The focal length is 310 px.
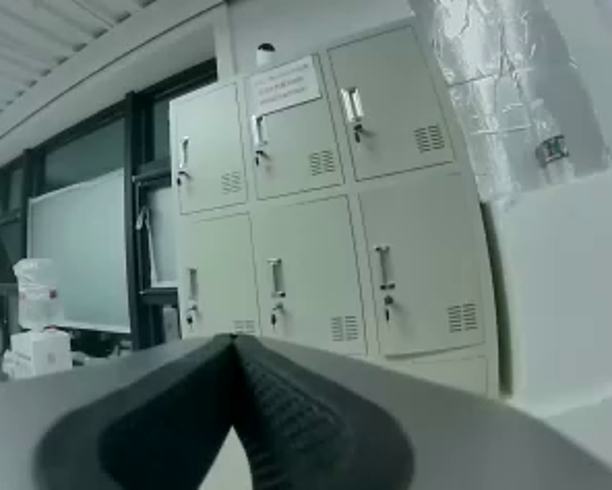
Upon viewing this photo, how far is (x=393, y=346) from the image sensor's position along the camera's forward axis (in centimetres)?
81.3

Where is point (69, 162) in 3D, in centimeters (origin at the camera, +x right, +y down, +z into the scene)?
(-224.2, -73.1, 236.3)

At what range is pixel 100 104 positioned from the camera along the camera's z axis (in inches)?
80.83

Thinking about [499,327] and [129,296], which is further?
[129,296]

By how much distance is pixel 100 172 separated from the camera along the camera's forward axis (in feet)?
7.254

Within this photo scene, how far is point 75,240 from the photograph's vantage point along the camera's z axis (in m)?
2.254

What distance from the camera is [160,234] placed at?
197.9 cm

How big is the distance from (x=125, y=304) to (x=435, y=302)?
2108 millimetres

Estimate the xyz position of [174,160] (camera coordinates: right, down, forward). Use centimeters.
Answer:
(-45.8, -29.3, 100.5)

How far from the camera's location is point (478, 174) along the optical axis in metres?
0.806

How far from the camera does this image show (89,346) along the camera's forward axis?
2261 mm

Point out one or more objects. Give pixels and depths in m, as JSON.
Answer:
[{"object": "lockers", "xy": [333, 211], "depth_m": 0.853}]

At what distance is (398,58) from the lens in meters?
0.793

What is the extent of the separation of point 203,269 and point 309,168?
459mm

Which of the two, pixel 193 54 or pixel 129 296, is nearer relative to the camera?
pixel 193 54

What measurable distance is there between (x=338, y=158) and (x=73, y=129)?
9.182ft

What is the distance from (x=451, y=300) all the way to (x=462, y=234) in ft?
0.527

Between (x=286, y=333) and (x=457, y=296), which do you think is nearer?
(x=457, y=296)
